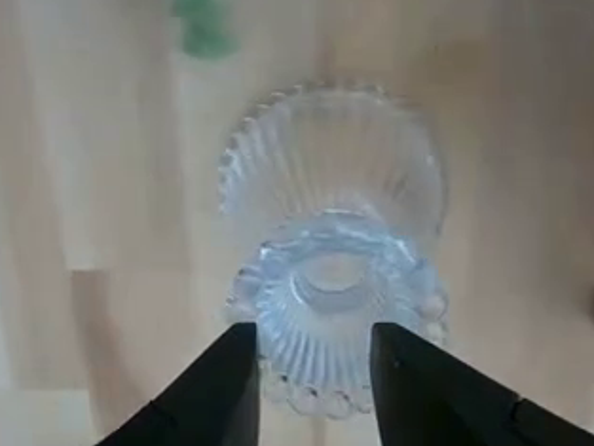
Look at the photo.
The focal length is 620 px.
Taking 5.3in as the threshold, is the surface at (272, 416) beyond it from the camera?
Yes.
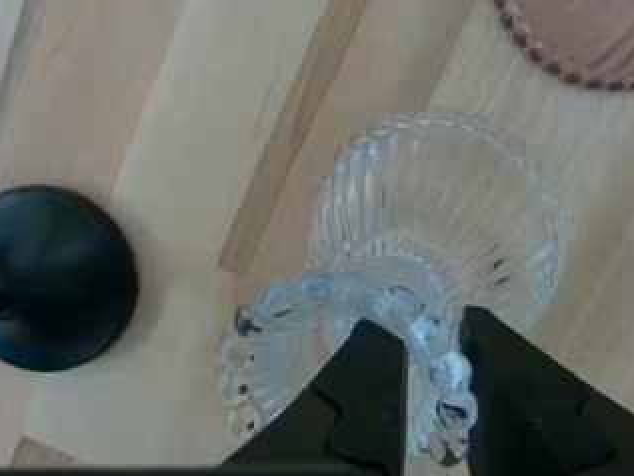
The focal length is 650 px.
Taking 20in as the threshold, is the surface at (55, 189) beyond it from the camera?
No.
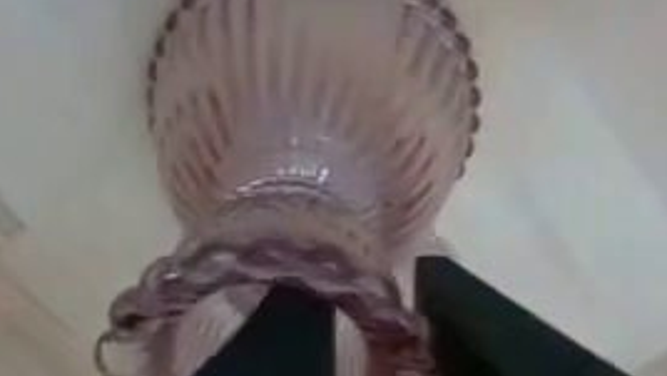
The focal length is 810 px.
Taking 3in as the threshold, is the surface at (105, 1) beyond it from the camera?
Yes.
